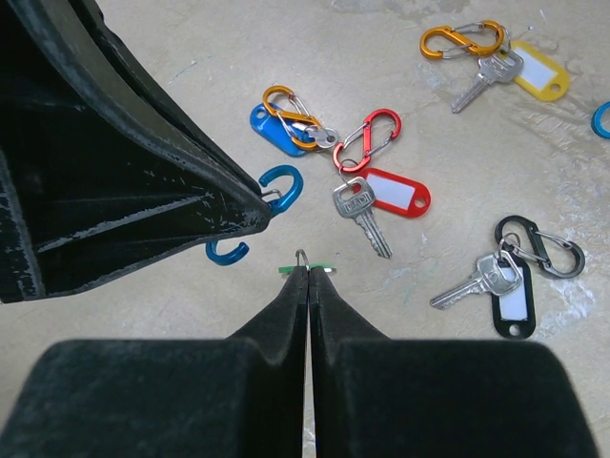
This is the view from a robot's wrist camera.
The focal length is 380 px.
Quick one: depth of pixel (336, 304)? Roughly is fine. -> 10 centimeters
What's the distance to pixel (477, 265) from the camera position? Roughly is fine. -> 22 centimeters
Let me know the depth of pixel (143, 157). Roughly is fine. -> 10 centimeters
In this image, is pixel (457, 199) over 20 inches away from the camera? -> no
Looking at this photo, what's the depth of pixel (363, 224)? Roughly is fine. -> 23 centimeters
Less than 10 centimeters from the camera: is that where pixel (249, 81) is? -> no
